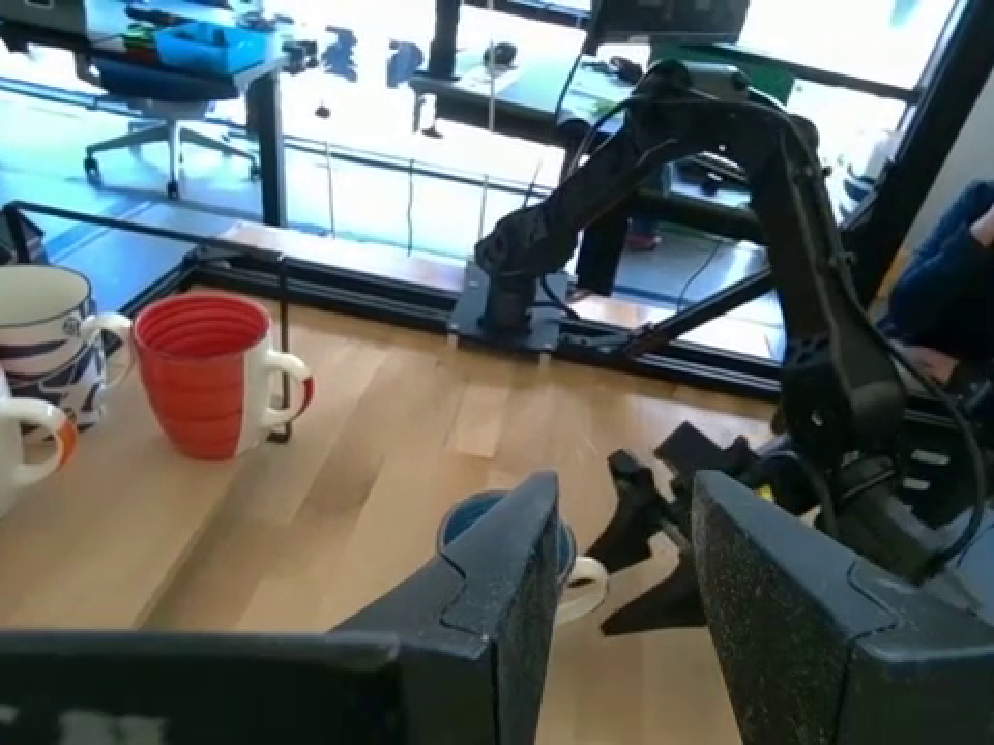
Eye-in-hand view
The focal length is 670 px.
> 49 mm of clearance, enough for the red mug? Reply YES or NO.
NO
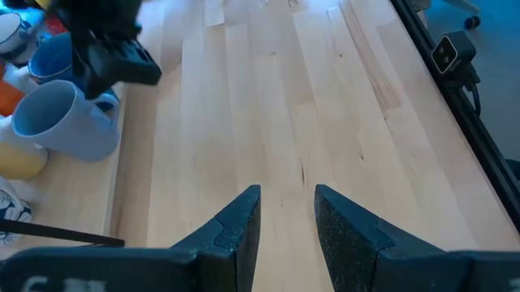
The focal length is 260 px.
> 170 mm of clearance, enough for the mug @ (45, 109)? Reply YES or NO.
YES
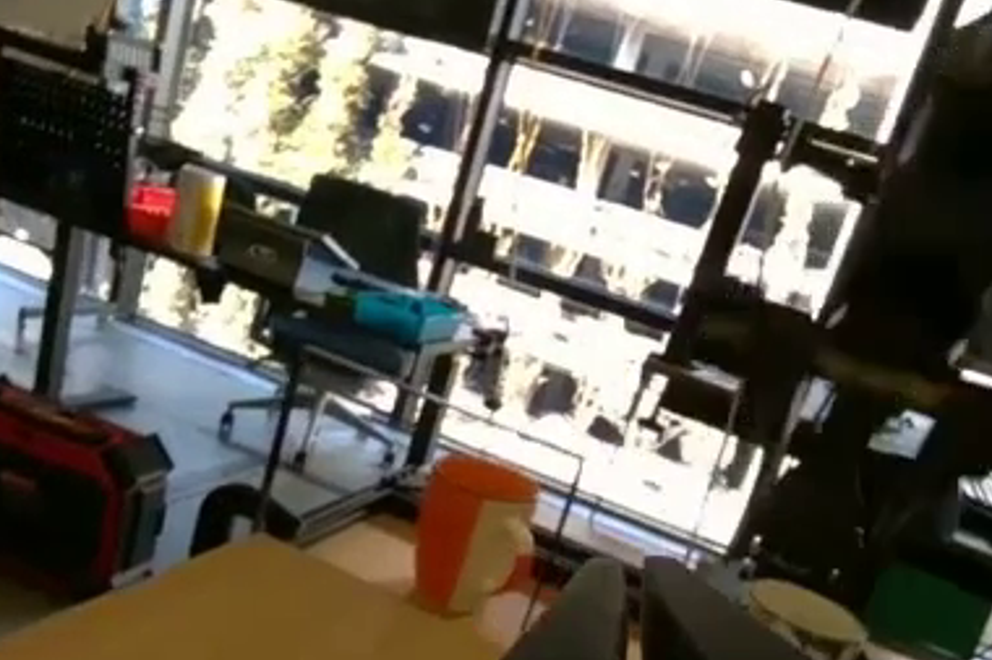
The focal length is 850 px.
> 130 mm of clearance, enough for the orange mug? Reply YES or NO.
YES
